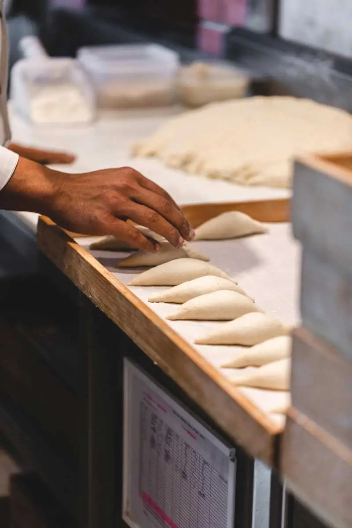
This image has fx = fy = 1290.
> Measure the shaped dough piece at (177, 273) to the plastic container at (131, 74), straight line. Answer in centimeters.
~125.9 cm
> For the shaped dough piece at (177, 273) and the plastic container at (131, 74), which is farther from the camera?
the plastic container
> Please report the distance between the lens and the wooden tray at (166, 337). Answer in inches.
~54.5 in
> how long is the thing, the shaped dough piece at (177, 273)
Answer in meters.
~0.124 m
